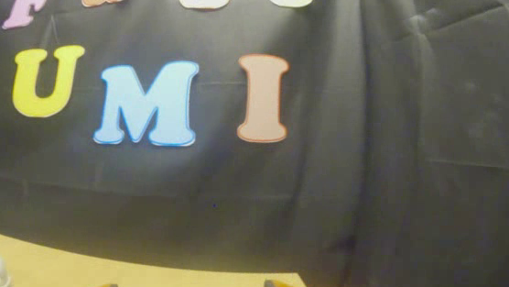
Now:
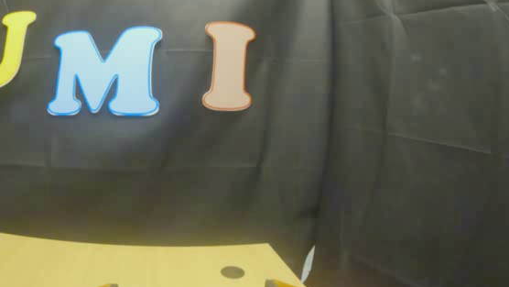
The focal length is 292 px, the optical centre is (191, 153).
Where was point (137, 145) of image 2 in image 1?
[175, 173]
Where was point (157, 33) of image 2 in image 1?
[194, 67]
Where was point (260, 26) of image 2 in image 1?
[293, 57]
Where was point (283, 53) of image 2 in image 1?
[318, 84]
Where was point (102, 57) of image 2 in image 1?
[144, 90]
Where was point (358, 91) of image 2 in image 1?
[391, 117]
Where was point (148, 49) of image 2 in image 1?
[186, 82]
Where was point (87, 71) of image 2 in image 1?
[130, 103]
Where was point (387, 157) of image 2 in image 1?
[420, 184]
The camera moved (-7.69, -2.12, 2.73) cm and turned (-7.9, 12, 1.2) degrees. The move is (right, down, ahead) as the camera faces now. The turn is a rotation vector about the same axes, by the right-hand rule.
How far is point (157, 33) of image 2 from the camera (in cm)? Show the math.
Match in image 1: (194, 67)
Lens distortion: too large to triangulate
Depth by eye ≈ 82.7 cm
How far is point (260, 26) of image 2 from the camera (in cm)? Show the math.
Match in image 1: (293, 57)
Lens distortion: too large to triangulate
Depth by eye ≈ 85.3 cm
